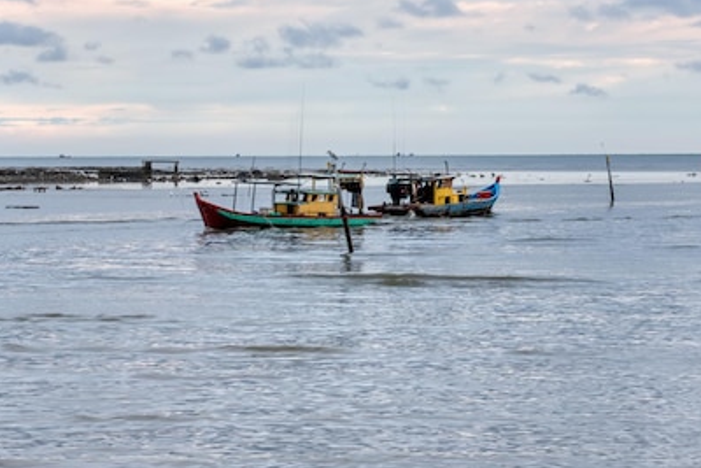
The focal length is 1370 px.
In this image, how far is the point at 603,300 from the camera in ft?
147

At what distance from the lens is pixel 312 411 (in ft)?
84.1

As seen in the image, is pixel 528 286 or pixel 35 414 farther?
pixel 528 286

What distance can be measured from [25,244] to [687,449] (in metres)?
55.8

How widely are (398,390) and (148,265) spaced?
111 ft

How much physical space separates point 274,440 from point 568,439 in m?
4.94

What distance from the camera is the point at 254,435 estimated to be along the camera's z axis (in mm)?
23440

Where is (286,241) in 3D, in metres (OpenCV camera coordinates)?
(-3.51, 0.38, 75.35)

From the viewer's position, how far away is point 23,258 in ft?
210

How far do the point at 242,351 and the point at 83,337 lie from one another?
5.36m

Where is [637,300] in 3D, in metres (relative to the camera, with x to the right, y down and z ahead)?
(9.35, 2.17, 44.70)

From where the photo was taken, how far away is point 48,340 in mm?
35609

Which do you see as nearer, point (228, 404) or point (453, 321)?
point (228, 404)

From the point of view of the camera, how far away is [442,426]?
79.2ft

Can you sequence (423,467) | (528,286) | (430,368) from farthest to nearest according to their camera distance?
(528,286)
(430,368)
(423,467)

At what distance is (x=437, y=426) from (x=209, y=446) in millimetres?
4118

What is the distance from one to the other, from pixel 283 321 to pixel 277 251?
2903 centimetres

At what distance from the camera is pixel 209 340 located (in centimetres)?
3542

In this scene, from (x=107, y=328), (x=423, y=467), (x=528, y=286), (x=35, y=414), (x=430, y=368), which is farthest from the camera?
(x=528, y=286)

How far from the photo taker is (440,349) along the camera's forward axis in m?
33.7

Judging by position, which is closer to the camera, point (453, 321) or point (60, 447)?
point (60, 447)

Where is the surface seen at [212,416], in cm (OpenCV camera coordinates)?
(-251, 332, 2514)

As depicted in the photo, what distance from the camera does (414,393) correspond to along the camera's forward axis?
90.1ft
